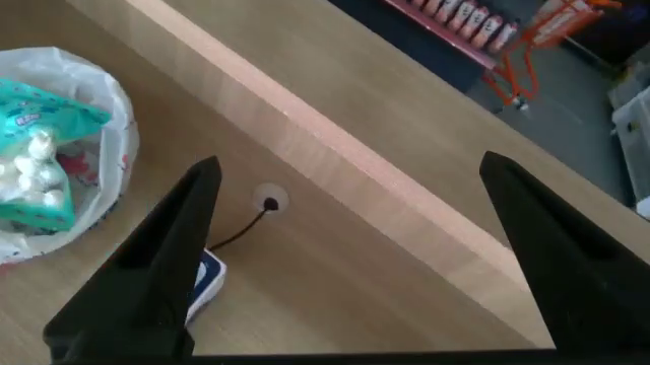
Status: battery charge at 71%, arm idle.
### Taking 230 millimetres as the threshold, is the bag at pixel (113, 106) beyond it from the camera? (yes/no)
Yes

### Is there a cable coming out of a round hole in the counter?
Yes, a dark cable comes out of a round hole in the counter.

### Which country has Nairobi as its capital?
Kenya

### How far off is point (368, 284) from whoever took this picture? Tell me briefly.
About 516 millimetres from the camera.

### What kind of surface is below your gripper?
It is a light brown, wood-look counter with a raised ledge.

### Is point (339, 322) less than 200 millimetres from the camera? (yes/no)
No

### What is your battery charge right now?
71%

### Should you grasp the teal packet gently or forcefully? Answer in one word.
Gently

